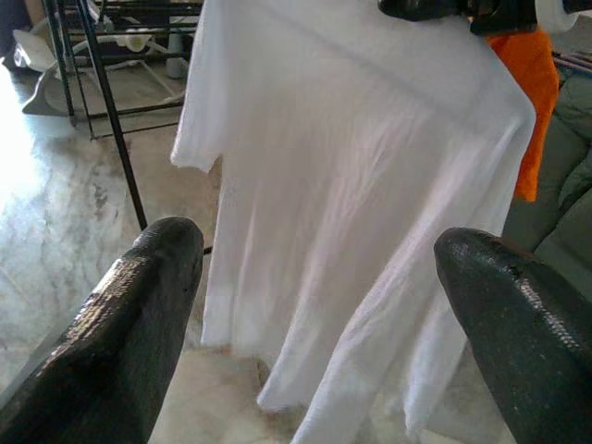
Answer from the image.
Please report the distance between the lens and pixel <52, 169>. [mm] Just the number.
1165

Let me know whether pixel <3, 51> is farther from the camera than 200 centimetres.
no

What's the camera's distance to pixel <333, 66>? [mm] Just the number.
322

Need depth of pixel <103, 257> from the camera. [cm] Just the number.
96.0

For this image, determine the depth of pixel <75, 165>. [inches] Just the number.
47.2

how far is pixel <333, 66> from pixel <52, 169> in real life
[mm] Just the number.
1165

